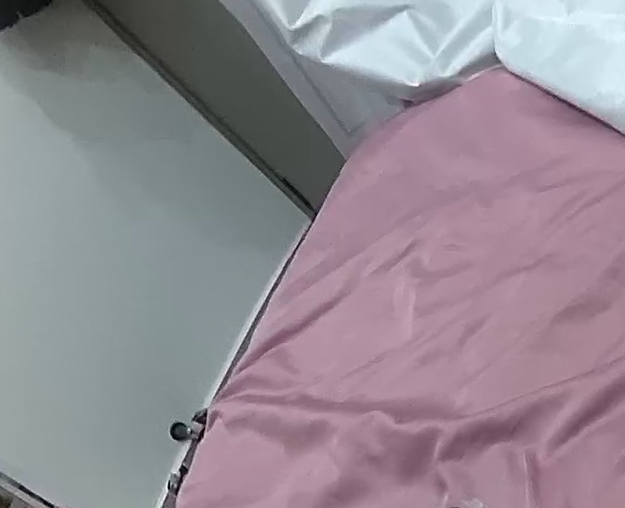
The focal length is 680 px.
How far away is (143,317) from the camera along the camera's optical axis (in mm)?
1507

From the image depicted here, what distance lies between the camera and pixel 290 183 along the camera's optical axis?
5.771ft

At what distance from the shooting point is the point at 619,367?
10.42 inches

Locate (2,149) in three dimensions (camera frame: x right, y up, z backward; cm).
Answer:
(-67.5, 24.7, -136.6)

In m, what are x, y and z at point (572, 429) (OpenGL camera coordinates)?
(0.108, -0.072, -0.265)

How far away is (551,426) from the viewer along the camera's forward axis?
0.894 ft

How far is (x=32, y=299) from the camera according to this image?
1365 millimetres

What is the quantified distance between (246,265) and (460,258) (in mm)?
1292

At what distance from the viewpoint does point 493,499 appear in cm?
27.1

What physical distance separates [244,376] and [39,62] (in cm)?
120.1

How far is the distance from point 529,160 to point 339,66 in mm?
288

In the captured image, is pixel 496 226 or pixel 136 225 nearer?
pixel 496 226

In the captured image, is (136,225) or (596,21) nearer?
(596,21)

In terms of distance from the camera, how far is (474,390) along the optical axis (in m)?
0.328

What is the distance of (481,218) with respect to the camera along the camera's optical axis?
0.433m

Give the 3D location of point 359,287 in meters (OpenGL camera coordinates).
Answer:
(0.034, -0.024, -0.491)

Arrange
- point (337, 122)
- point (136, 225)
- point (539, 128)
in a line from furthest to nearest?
point (136, 225)
point (337, 122)
point (539, 128)

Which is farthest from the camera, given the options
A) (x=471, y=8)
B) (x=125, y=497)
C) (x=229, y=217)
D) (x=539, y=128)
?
(x=229, y=217)

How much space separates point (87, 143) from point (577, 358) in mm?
1387

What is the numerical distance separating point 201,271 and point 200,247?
0.184 feet

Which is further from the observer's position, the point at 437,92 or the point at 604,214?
the point at 437,92

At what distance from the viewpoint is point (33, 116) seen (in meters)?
1.416

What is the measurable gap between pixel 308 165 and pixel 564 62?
1.237 metres
